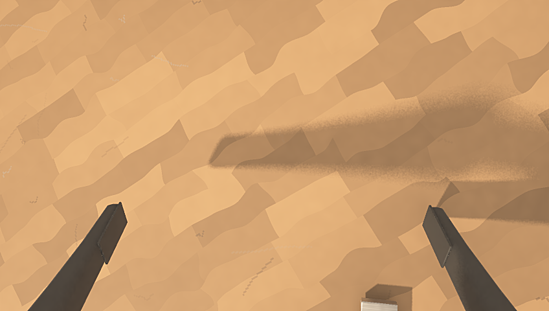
> How far would the fingers have to move in a straight line to touch the point at (277, 61) in cm?
~6cm
> How far forward is the point at (504, 94), measured from the fingertips along where the gripper points in cm?
~3cm
> For the point at (504, 94), what's the left/right correction for the gripper in cm?
8cm to the right
